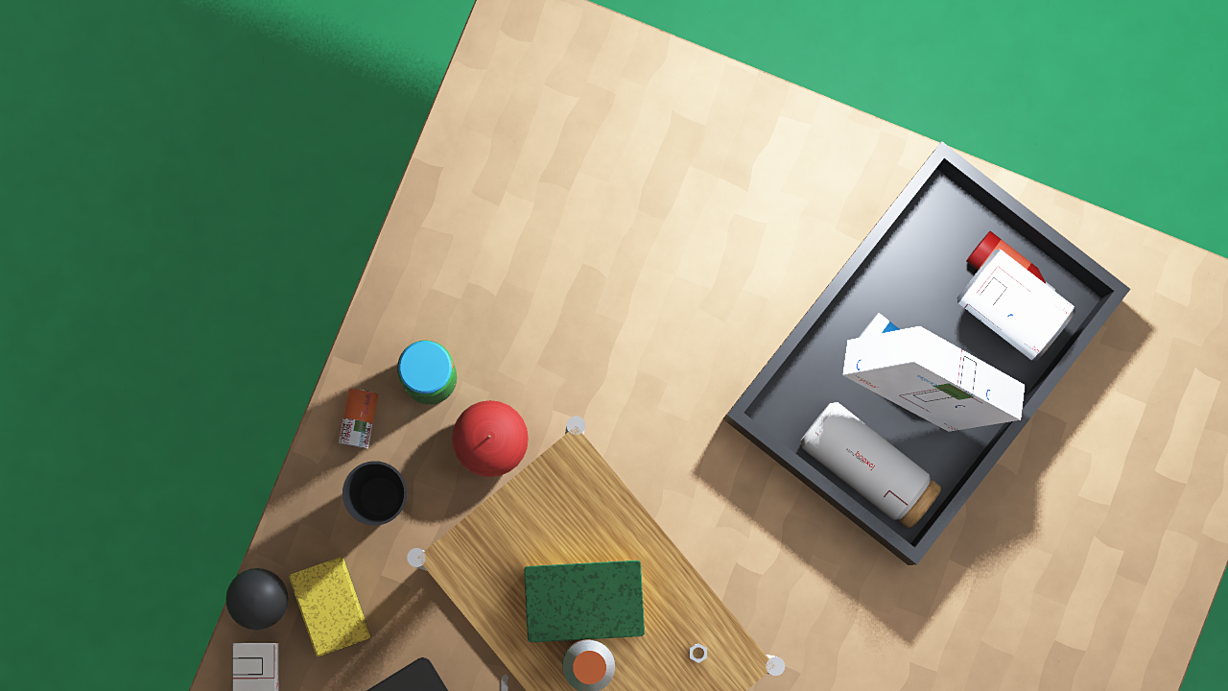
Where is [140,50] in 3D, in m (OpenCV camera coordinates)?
(-0.665, -0.415, 4.172)

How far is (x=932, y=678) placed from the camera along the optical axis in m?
3.254

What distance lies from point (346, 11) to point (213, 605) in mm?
851

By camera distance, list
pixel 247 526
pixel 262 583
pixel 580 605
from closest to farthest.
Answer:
pixel 580 605 → pixel 262 583 → pixel 247 526

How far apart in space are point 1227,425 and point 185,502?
152.7 centimetres

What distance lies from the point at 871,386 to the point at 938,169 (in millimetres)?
304

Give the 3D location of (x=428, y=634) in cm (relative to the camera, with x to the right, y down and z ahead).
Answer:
(-20.3, 31.6, 324.3)

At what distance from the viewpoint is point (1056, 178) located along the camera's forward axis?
4.190 meters

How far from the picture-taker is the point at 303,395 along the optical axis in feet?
13.567

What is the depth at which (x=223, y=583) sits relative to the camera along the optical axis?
411.0 centimetres

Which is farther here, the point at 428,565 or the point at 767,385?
the point at 767,385

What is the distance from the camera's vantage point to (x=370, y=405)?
3.235 metres

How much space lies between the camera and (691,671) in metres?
2.781

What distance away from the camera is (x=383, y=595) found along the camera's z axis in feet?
10.648

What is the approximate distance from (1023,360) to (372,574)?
29.72 inches

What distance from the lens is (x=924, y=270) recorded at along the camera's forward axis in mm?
3290

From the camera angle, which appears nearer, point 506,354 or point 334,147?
point 506,354
